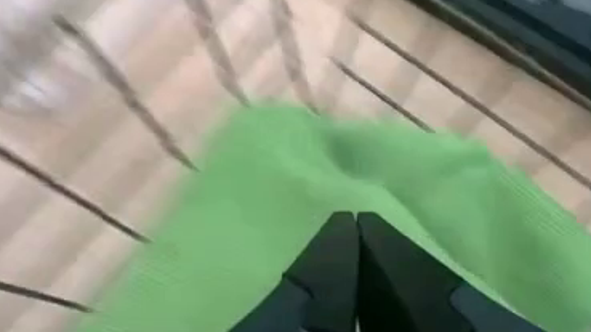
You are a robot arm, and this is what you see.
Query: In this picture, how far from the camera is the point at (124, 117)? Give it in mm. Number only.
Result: 226
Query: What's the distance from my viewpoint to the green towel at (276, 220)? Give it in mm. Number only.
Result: 212
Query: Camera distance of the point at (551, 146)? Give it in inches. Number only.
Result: 8.8
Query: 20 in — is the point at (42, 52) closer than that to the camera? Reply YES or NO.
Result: YES
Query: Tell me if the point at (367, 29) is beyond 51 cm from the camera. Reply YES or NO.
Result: NO
